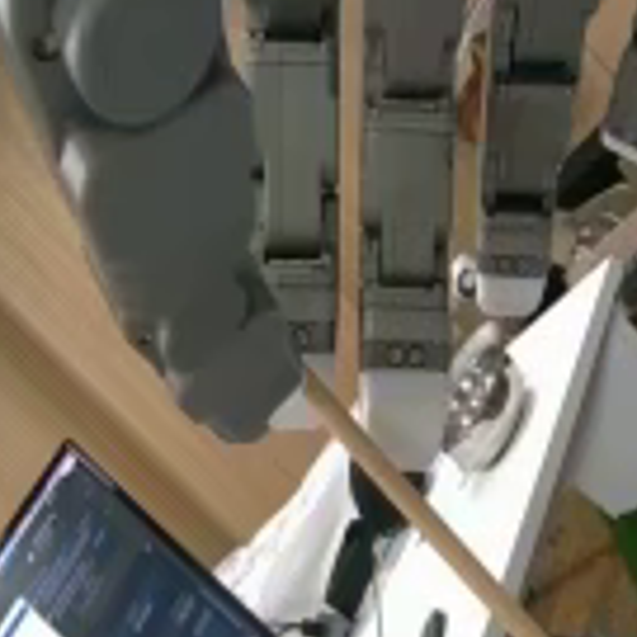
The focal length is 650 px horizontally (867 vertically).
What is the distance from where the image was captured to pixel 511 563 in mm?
536

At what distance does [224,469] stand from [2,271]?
1.001 meters

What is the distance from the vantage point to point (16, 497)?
7.912 ft

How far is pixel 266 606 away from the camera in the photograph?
2.859 feet

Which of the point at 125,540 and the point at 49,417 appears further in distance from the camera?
the point at 49,417

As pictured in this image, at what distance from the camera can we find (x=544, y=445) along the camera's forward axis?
0.583 metres

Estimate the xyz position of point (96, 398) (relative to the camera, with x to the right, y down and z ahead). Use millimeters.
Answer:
(-824, 225, 2534)

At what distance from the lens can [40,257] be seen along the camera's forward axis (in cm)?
258.5

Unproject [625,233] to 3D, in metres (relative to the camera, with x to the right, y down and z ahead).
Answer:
(1.023, -0.213, 2.057)

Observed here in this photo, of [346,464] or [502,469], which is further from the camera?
[346,464]

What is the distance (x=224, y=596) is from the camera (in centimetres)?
81.1

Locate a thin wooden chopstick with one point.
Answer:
(488, 587)

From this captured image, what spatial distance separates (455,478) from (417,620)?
157mm

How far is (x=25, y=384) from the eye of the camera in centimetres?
251.4

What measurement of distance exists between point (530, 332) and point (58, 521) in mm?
603

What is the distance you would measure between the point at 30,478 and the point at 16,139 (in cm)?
101.2

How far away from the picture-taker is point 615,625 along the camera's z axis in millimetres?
1501

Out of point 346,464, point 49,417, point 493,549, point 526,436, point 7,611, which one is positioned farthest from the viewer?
point 49,417
